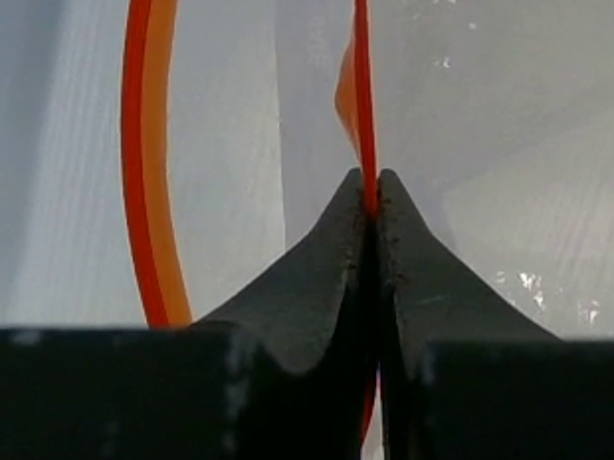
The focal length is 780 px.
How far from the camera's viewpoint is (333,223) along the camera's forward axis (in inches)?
5.38

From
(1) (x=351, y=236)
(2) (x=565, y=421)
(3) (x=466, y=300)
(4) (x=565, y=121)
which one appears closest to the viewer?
(2) (x=565, y=421)

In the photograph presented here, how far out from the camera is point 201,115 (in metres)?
0.298

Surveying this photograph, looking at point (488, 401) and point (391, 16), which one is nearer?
point (488, 401)

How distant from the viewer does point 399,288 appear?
10.3 cm

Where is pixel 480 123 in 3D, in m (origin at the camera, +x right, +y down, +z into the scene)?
(0.065, -0.039, 0.282)

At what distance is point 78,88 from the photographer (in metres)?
0.304

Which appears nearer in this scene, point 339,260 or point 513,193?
point 339,260

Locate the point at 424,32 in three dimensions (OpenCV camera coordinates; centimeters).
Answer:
(4.4, -7.3, 28.0)

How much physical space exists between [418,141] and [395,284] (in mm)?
191

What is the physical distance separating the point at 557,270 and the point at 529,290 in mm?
13

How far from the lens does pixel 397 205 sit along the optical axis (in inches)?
5.34

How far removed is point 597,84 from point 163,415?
26.9 cm

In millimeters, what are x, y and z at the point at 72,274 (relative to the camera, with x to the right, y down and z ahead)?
(-93, 17, 321)

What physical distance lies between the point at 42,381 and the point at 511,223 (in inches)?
10.51

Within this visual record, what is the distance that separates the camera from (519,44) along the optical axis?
273mm

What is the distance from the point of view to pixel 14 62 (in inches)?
12.00

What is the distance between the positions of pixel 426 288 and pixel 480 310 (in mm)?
11

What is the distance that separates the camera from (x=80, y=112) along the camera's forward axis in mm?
306

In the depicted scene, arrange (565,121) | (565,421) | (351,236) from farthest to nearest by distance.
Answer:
(565,121) > (351,236) > (565,421)

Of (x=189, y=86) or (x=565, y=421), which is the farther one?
(x=189, y=86)

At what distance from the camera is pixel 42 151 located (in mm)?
312

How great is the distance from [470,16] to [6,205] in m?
0.196
